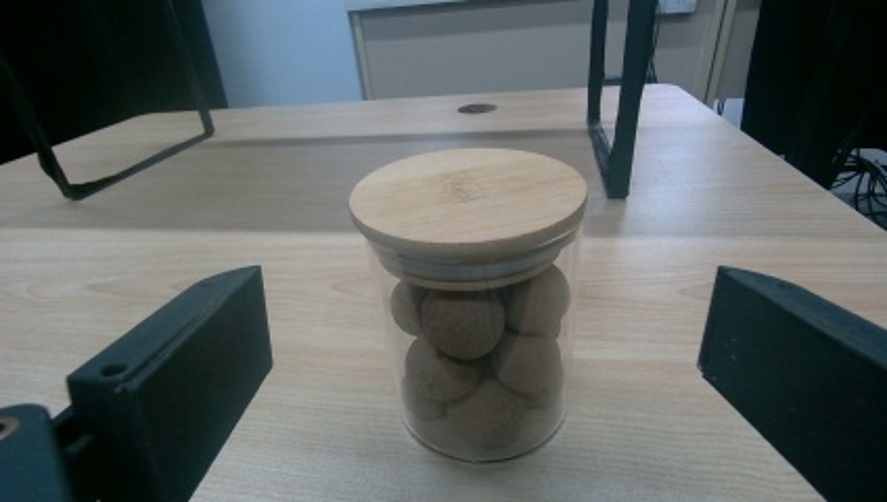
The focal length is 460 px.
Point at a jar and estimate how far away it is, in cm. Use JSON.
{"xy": [467, 214], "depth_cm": 13.8}
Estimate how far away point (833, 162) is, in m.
1.255
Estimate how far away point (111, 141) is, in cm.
58.3
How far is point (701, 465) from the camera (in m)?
0.155
